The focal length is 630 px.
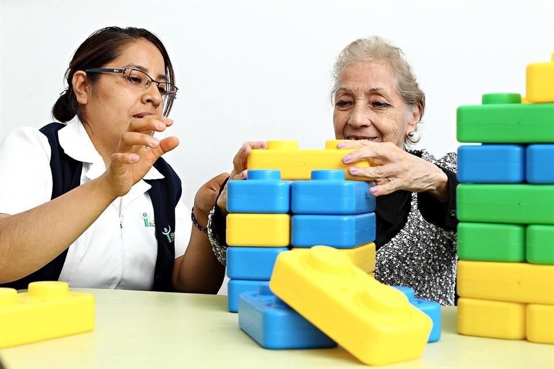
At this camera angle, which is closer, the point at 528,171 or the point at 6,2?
the point at 528,171

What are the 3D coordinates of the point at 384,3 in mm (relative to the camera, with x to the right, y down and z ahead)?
(381, -645, 2248)

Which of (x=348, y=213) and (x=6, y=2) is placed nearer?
(x=348, y=213)

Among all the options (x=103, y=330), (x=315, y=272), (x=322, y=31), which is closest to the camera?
(x=315, y=272)

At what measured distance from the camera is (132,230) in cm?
169

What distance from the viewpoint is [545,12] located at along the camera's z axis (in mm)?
2105

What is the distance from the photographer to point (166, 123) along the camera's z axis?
1.17m

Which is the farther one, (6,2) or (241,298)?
(6,2)

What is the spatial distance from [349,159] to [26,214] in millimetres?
673

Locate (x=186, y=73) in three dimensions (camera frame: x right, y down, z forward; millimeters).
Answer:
(-340, -416, 2363)

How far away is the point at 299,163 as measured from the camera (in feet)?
3.43

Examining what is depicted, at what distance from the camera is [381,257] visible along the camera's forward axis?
60.2 inches

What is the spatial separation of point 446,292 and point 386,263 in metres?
0.22

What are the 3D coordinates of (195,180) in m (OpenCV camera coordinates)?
(-0.31, -0.01, 2.38)

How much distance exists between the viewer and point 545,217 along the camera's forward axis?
0.82 m

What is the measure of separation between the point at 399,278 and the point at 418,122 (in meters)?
0.59

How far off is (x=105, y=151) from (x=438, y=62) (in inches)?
46.5

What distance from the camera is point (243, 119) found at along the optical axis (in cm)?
233

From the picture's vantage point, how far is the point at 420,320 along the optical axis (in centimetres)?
73

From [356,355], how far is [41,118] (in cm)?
207

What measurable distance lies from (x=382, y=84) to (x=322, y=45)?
24.3 inches

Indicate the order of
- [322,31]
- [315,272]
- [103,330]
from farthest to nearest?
[322,31] > [103,330] > [315,272]

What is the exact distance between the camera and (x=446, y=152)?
2.24 metres
